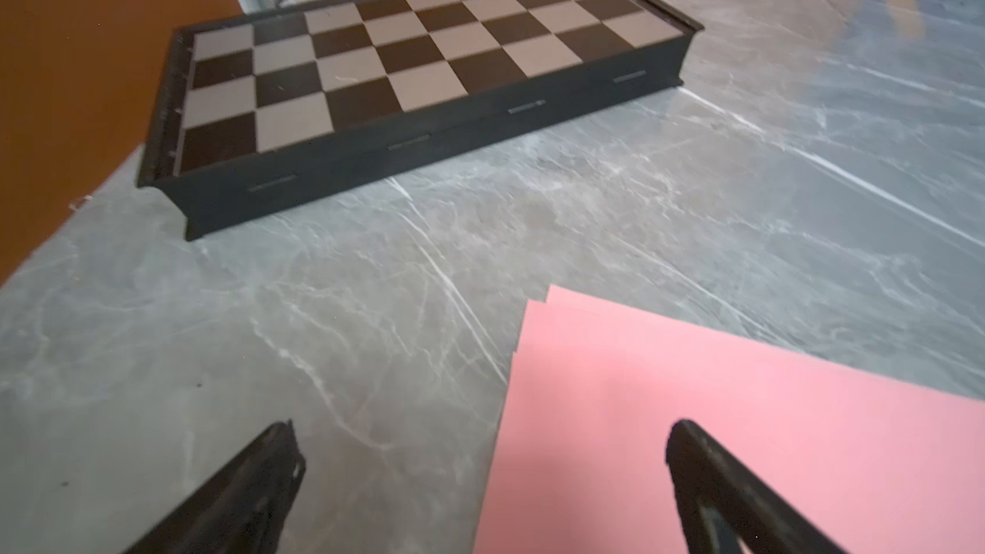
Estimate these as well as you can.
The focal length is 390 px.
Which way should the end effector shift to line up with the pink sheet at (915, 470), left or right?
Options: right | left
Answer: right
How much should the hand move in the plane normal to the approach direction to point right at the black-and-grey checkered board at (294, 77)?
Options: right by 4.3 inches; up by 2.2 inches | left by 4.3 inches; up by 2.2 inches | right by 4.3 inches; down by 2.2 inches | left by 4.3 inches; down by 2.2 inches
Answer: left by 4.3 inches; up by 2.2 inches
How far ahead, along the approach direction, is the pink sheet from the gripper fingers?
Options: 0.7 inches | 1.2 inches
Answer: 0.7 inches
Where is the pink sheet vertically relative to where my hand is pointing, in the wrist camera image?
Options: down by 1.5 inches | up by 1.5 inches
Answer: down by 1.5 inches
